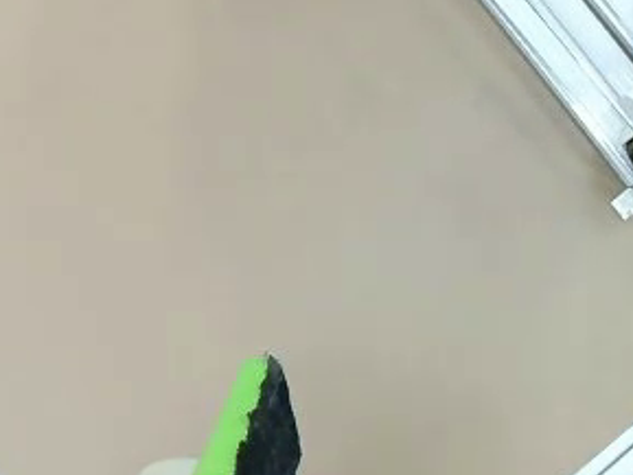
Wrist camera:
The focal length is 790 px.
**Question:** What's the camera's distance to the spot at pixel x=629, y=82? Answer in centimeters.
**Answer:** Depth: 56.7 cm.

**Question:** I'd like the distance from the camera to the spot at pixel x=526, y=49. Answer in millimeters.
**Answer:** It's 569 mm away.

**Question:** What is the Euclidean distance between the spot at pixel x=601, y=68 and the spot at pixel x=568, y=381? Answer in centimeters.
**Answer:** Just about 23.9 cm.

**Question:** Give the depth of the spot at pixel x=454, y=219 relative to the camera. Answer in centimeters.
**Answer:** The spot at pixel x=454, y=219 sits about 56.4 cm away.

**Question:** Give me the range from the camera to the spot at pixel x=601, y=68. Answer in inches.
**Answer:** Around 22.3 in.

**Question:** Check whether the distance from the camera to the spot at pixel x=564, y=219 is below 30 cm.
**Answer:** no

